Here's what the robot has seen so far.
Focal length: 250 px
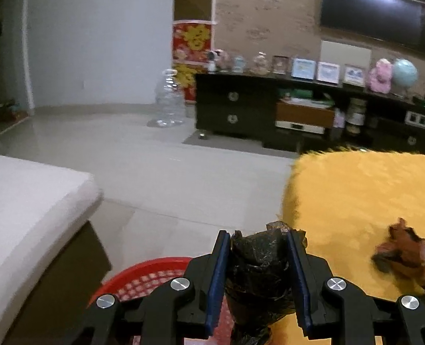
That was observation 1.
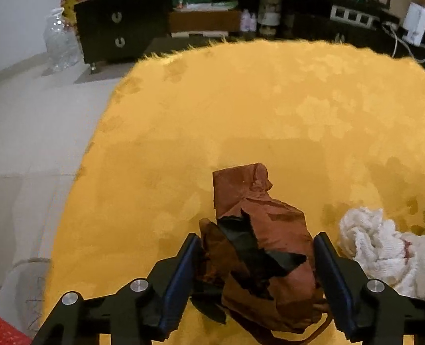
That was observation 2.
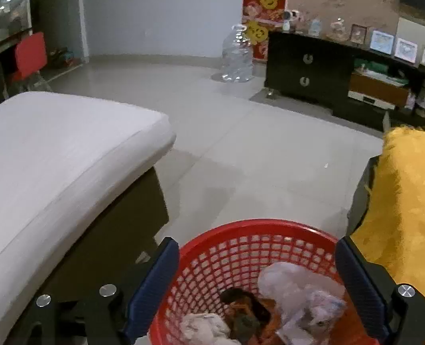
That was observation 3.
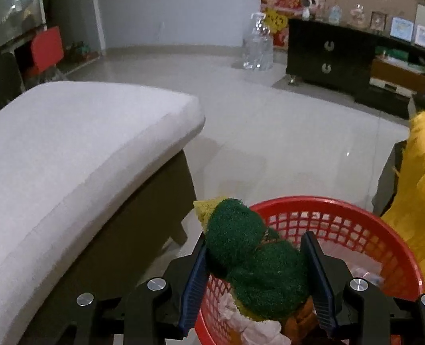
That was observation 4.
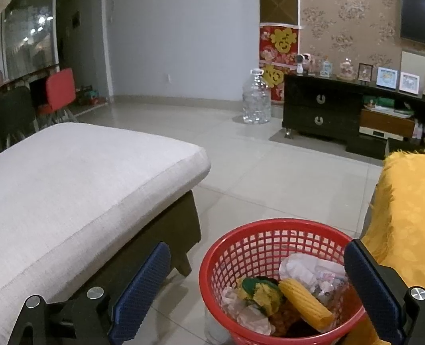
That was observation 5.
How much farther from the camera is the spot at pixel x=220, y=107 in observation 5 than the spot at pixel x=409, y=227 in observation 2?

7.2 ft.

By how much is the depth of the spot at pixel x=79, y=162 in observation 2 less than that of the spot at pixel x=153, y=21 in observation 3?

4.4 ft.

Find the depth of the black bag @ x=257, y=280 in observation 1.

Approximately 0.3 ft.

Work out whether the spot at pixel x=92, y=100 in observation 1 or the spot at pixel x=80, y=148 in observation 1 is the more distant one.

The spot at pixel x=92, y=100 in observation 1.

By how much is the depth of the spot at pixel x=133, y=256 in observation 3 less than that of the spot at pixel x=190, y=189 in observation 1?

2.1 ft.

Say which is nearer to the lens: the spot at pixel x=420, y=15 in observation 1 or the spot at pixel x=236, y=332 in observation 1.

The spot at pixel x=236, y=332 in observation 1.

